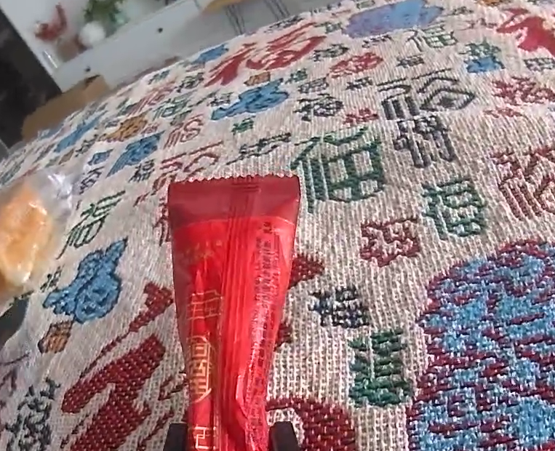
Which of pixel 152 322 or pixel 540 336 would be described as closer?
pixel 540 336

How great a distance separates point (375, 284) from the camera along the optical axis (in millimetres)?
151

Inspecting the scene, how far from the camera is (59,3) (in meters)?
2.643

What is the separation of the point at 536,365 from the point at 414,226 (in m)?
0.073

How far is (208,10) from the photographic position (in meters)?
2.429

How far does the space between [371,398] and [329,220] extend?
8.5 cm

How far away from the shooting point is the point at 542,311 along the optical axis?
11.7cm

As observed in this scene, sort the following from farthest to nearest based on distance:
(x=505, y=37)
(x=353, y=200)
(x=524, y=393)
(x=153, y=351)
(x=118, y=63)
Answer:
(x=118, y=63)
(x=505, y=37)
(x=353, y=200)
(x=153, y=351)
(x=524, y=393)

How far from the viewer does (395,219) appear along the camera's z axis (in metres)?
0.173

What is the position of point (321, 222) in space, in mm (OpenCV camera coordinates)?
(18, -1, 188)

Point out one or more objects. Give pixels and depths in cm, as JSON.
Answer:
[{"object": "red snack packet", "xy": [233, 292], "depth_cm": 10.6}]

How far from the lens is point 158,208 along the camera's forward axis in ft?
0.802

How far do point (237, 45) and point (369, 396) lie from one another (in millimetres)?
446

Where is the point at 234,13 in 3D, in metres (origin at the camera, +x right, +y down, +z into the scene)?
(-0.217, -1.287, 2.482)

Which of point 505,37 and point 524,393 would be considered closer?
point 524,393

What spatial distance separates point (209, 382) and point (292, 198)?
0.057 m

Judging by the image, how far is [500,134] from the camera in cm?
18.5

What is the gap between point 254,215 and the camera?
4.83 inches
